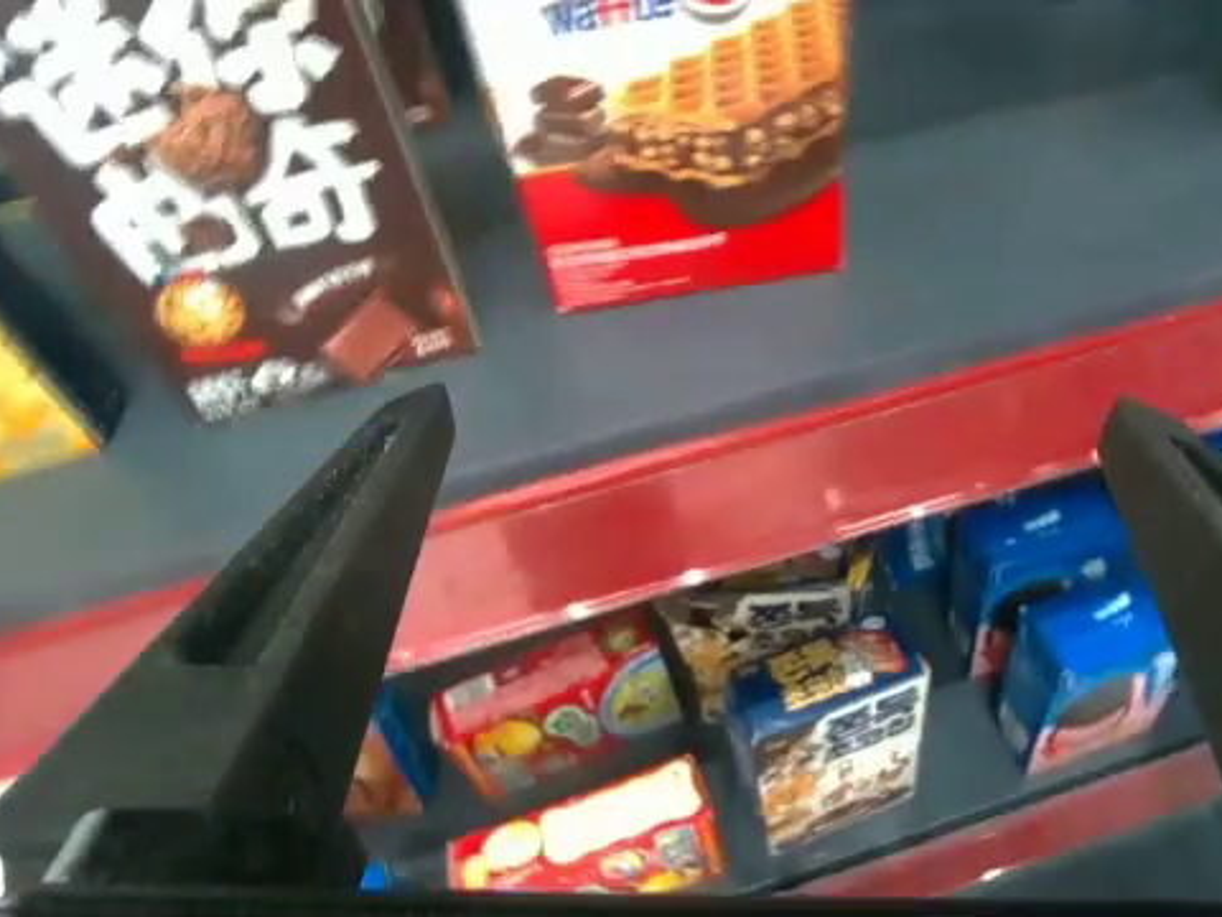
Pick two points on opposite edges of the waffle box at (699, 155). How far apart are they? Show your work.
Physical span: about 9.7 cm
Endpoints: (510, 155), (841, 155)
Span in pixels = 841 - 510 = 331 px
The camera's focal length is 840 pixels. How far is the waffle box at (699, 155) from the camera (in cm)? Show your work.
Distance from the camera = focal length * physical span / span in pixels = 840 * 9.7 / 331 = 24.6 cm
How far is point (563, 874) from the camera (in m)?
0.48
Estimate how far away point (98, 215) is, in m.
0.20
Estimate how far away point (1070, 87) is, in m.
0.36
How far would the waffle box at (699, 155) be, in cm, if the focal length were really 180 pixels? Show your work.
Distance from the camera = focal length * physical span / span in pixels = 180 * 9.7 / 331 = 5.3 cm
